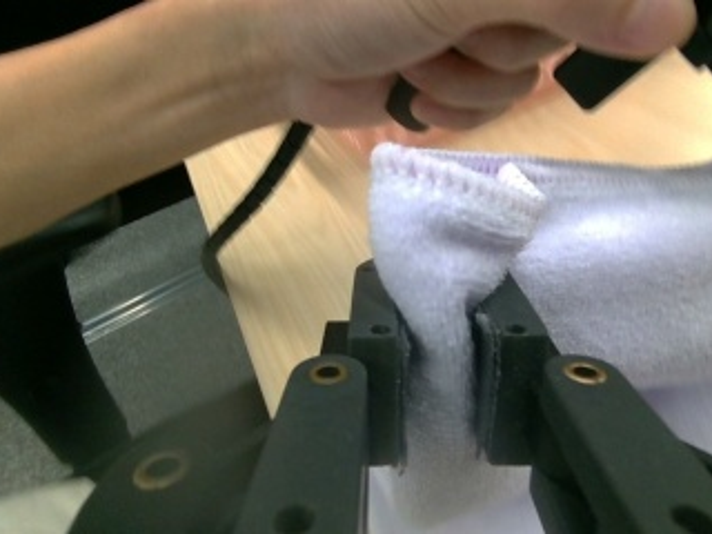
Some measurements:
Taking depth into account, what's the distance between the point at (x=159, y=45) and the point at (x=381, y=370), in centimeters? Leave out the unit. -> 15.2
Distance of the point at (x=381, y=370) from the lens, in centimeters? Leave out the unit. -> 7.8
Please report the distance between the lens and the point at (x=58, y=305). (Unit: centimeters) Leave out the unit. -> 38.8
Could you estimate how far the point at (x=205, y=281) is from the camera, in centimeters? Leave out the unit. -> 145.7
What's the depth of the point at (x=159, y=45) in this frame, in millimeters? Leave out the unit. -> 172
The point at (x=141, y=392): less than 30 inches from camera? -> No
